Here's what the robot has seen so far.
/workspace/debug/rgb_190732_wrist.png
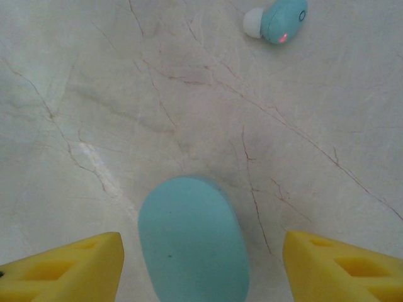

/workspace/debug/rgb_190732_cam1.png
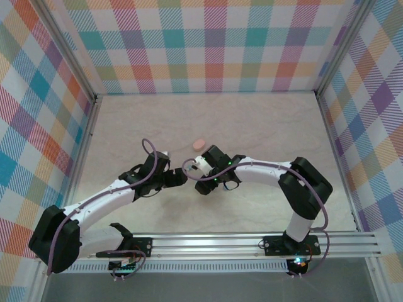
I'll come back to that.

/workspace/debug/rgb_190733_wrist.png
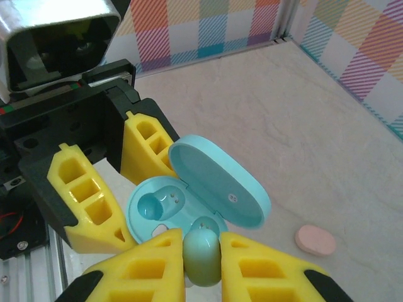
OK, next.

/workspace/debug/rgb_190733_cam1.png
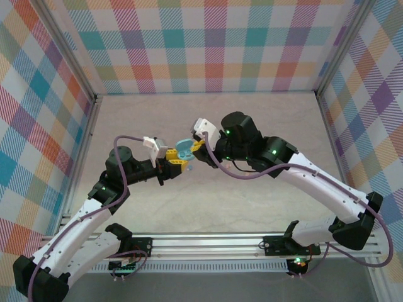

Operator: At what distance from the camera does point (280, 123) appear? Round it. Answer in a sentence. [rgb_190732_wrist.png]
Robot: The distance from the camera to point (280, 123) comes out to 5 inches.
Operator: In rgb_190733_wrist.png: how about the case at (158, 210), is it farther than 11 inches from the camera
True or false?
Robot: false
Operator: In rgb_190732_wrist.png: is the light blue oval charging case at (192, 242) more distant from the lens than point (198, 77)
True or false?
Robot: false
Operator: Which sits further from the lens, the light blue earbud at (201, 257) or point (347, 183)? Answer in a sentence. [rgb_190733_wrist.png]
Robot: In terms of distance to the camera, between point (347, 183) and the light blue earbud at (201, 257) the larger belongs to point (347, 183).
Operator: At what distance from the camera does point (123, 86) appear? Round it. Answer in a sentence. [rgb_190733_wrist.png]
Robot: The z-distance from the camera to point (123, 86) is 6 inches.
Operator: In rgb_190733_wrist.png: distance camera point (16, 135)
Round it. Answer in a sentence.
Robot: Point (16, 135) has a depth from the camera of 5 inches.
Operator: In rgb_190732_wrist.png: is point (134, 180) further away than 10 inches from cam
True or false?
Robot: false
